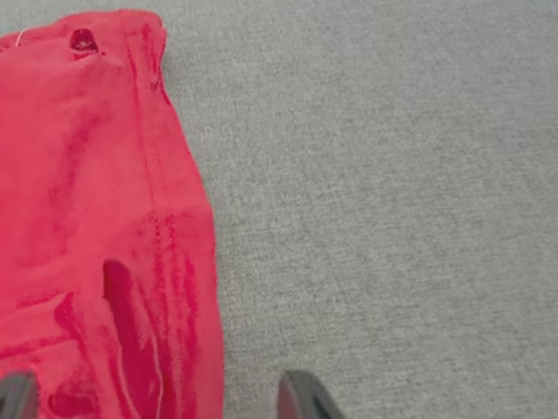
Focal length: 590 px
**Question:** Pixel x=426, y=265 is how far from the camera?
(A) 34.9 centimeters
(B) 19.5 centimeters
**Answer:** B

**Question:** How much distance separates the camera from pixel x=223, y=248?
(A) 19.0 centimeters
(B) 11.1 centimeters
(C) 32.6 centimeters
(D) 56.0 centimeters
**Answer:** A

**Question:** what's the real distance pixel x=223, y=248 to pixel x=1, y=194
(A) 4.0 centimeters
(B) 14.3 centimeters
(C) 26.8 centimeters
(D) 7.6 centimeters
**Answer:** D

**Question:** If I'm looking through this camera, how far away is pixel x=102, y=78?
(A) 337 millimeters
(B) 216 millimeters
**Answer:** B

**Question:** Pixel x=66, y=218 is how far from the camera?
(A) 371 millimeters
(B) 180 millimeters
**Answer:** B

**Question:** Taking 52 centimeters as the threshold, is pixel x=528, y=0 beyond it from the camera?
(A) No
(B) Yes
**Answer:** A

